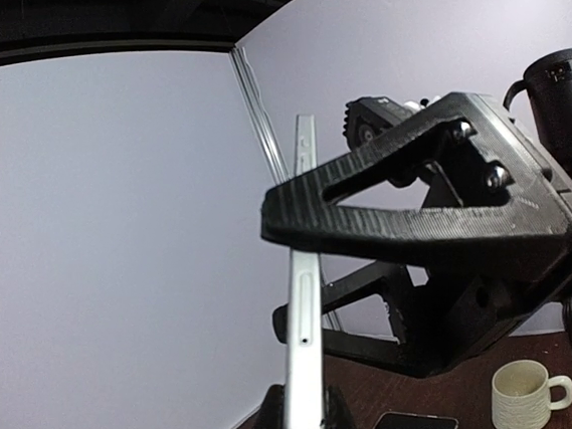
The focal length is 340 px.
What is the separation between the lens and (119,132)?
69.8 centimetres

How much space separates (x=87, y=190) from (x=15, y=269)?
8.74 inches

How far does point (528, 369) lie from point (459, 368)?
0.205 metres

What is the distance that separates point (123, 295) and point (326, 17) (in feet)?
2.616

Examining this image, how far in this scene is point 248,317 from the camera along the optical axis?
813 mm

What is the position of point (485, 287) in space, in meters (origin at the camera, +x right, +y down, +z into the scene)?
(0.071, 0.026, 0.105)

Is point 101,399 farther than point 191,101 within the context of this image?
No

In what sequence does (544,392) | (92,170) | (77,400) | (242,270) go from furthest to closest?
(242,270) > (92,170) > (77,400) > (544,392)

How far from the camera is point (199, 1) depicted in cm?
256.0

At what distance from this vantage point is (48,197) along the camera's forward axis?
0.561 metres

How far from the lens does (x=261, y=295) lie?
0.859 metres

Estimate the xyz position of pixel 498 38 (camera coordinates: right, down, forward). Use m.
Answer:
(0.411, -0.351, 0.513)

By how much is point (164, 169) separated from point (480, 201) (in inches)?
30.06

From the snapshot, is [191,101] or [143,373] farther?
[191,101]

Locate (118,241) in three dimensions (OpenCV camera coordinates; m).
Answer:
(-0.350, 0.054, 0.645)

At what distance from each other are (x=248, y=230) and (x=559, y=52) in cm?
80.9

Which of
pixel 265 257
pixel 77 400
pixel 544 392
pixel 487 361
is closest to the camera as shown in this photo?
pixel 544 392

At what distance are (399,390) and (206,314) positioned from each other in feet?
1.499

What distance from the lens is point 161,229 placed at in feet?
2.361

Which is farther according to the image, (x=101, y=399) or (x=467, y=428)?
(x=101, y=399)

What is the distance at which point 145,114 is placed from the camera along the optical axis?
2.476 feet

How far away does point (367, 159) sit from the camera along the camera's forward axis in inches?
3.69

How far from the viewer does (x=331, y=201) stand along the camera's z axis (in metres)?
0.093
